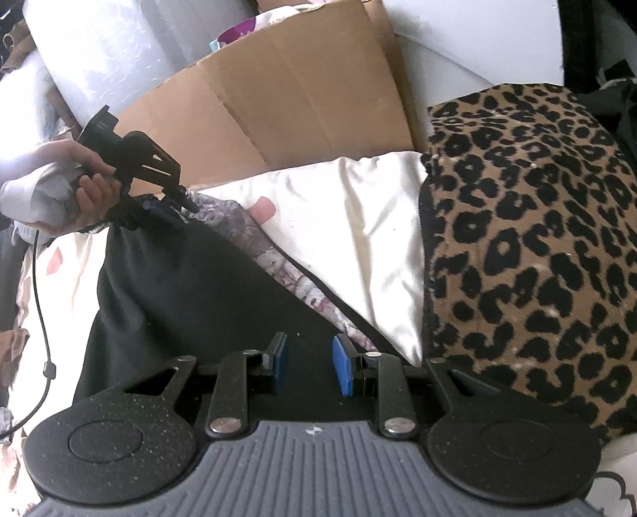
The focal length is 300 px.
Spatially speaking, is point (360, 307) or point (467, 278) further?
point (360, 307)

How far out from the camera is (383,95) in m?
0.273

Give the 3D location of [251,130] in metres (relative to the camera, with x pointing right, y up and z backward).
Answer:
(-0.091, 0.194, -0.374)

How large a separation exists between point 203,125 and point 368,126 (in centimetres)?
25.2

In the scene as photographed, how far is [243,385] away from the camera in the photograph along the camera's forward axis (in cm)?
7.1

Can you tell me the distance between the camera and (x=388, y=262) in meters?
0.231

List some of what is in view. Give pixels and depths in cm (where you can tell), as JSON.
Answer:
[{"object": "white pillow", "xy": [358, 231], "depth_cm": 25.7}, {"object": "cable", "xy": [42, 318]}, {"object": "black shorts", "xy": [191, 286]}, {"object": "leopard-print garment", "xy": [530, 247], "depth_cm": 12.6}]

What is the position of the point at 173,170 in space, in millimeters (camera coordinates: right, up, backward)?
(-178, 122, -324)

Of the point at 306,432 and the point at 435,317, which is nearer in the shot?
the point at 306,432

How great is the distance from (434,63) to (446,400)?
319 millimetres

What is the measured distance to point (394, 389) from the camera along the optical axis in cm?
7.1

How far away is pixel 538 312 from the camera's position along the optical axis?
0.117 m

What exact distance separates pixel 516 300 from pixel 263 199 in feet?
1.027

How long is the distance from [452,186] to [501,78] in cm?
18.1

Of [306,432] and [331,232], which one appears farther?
[331,232]

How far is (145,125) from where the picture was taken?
0.436 m

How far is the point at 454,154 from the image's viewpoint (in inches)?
7.15

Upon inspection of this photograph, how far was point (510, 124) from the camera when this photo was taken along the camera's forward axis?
0.607 feet
